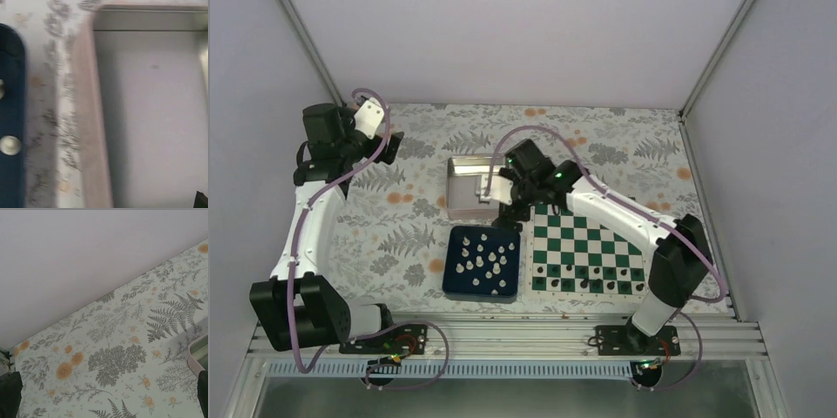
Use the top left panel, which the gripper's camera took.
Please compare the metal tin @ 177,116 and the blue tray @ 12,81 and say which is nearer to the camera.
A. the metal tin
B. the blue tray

B.

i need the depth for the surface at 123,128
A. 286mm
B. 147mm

A.

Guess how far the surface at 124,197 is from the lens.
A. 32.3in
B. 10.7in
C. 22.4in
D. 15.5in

B.

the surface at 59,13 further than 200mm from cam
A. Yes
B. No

A.

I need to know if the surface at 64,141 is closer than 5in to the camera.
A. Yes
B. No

B.

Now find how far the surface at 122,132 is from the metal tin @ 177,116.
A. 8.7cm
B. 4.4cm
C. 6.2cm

C.

